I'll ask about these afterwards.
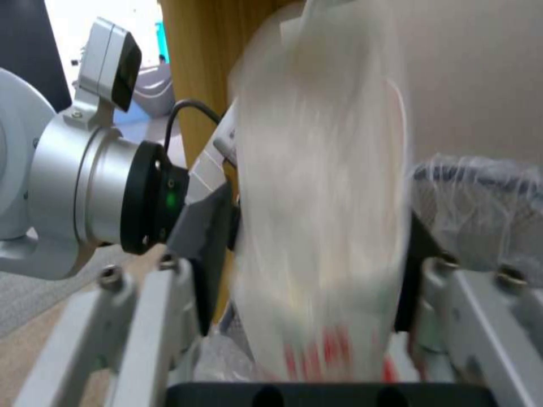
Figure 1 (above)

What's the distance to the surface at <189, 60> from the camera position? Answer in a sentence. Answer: Along the camera's viewing axis, the surface at <189, 60> is 58.4 cm out.
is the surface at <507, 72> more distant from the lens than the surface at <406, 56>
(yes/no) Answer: No.
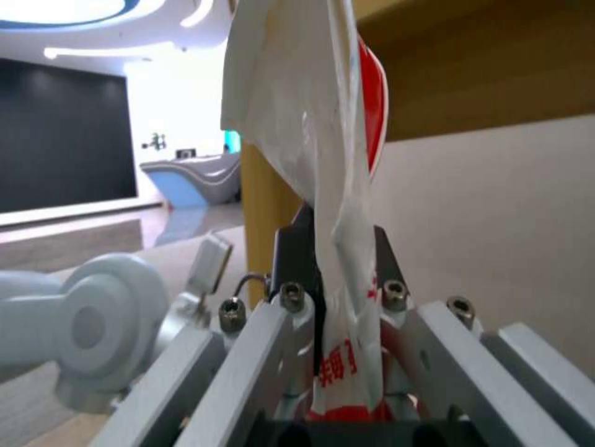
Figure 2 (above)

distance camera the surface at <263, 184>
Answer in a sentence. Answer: The camera's distance to the surface at <263, 184> comes out to 67.8 cm.
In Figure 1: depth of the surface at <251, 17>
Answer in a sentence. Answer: Along the camera's viewing axis, the surface at <251, 17> is 72.2 cm out.
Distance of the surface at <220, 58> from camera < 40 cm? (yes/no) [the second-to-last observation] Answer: No.
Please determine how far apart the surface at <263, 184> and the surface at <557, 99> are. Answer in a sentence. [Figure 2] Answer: The surface at <557, 99> lies at a distance from the surface at <263, 184> of about 58.0 cm.
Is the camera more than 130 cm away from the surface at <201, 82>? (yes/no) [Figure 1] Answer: No.
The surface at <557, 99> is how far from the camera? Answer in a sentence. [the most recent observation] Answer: The surface at <557, 99> appears at a camera distance of 55.0 cm.
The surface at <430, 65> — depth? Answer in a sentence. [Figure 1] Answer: The surface at <430, 65> has a depth from the camera of 83.8 cm.
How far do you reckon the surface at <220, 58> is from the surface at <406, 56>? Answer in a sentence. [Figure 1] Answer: distance from the surface at <220, 58> to the surface at <406, 56> is roughly 59.6 cm
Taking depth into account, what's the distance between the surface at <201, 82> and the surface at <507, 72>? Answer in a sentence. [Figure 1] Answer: Going straight from the surface at <201, 82> to the surface at <507, 72> covers 80.9 cm.
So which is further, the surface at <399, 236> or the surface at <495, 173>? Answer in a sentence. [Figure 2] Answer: From the camera's viewpoint, the farther of the surface at <399, 236> and the surface at <495, 173> is the surface at <399, 236>.
